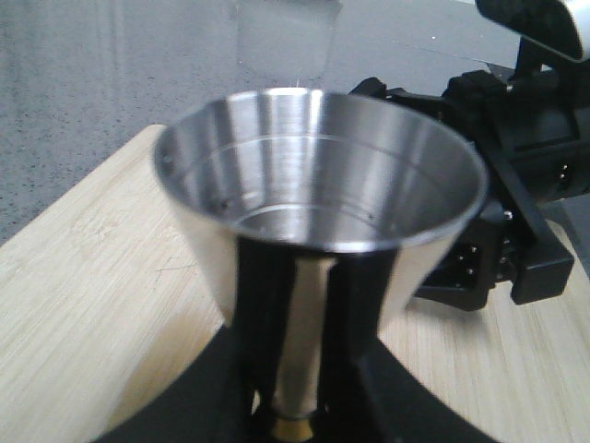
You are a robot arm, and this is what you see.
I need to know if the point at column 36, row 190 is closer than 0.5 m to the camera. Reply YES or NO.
YES.
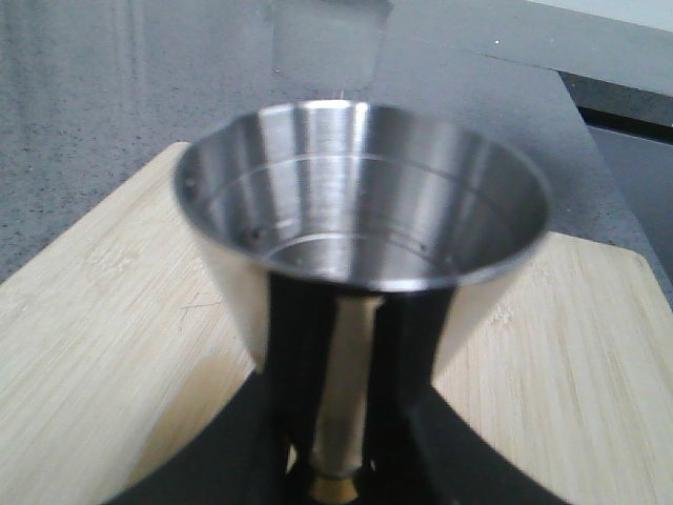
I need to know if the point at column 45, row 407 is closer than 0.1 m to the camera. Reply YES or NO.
NO.
